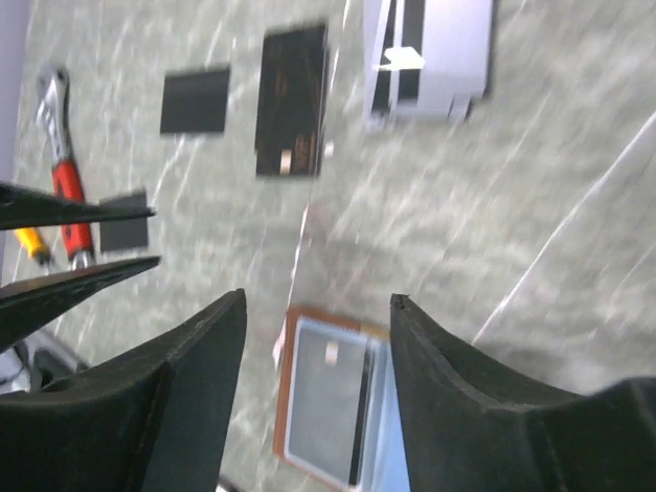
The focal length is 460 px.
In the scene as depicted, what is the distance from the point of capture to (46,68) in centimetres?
50.7

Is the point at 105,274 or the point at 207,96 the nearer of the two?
the point at 105,274

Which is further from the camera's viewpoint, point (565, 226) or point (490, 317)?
point (490, 317)

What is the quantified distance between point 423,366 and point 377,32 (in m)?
0.227

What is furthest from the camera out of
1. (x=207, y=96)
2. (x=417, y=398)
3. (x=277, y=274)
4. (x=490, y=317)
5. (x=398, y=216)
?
(x=207, y=96)

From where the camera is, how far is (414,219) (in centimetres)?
25.3

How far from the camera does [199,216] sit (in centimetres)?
36.4

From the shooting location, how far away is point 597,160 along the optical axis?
0.200 meters

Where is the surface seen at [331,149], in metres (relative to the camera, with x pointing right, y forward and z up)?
(0.002, 0.287, 0.061)

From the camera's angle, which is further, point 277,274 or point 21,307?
point 277,274

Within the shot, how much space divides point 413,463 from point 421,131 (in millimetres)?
188

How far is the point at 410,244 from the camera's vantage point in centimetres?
25.5

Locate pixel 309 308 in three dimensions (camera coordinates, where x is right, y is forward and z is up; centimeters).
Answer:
(-1.2, 29.7, -4.1)

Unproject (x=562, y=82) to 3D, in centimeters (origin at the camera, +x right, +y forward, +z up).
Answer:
(10.9, 20.8, 7.6)

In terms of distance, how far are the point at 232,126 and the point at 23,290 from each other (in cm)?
19.7

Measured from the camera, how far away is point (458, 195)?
23.8cm

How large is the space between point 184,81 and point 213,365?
326 millimetres

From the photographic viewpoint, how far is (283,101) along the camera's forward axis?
0.308 metres

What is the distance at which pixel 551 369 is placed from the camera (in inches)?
8.29

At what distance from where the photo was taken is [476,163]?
232 mm

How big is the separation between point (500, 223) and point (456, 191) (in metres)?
0.029

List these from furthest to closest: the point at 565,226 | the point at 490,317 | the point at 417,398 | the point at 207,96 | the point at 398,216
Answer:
the point at 207,96
the point at 398,216
the point at 490,317
the point at 565,226
the point at 417,398

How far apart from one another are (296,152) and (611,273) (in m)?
0.193
